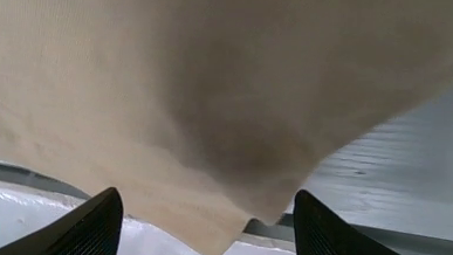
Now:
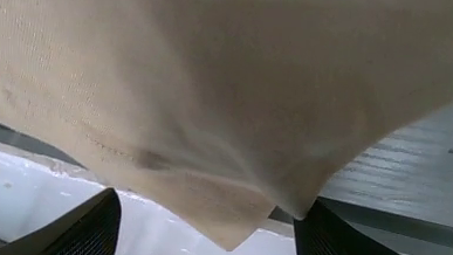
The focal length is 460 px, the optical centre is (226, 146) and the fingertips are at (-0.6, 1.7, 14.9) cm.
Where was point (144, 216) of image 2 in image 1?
[139, 240]
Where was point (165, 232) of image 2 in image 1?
[158, 253]
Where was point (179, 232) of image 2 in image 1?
[170, 251]
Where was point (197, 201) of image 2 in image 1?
[184, 219]
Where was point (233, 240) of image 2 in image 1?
[217, 250]
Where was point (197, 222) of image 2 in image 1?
[185, 237]
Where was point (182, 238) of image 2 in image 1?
out of view
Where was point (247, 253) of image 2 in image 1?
out of view
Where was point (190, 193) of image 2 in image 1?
[178, 214]
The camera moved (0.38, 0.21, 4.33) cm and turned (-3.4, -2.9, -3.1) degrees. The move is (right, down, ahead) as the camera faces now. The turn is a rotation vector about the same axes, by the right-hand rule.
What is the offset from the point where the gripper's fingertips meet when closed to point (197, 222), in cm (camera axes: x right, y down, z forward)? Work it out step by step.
In image 1: (185, 237)
Lens distortion: too large to triangulate
Depth ≈ 17.2 cm
Right of the camera = (x - centre x) × depth / focal length = (197 - 226) × 17.2 / 460 = -1.1 cm
Down from the camera = (y - centre y) × depth / focal length = (222 - 146) × 17.2 / 460 = 2.8 cm
From the fingertips = (right, down, depth) - fingertips = (-1.1, 2.8, 17.2) - (-0.6, 1.7, 14.9) = (-0.5, 1.1, 2.3) cm
Between the fingers? no
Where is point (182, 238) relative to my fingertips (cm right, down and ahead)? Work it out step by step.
In image 1: out of view, so can't triangulate
Depth ≈ 23.2 cm
Right of the camera = (x - centre x) × depth / focal length = (182 - 226) × 23.2 / 460 = -2.2 cm
Down from the camera = (y - centre y) × depth / focal length = (238 - 146) × 23.2 / 460 = 4.6 cm
From the fingertips = (right, down, depth) - fingertips = (-2.2, 4.6, 23.2) - (-0.6, 1.7, 14.9) = (-1.6, 2.9, 8.3) cm
Between the fingers? no
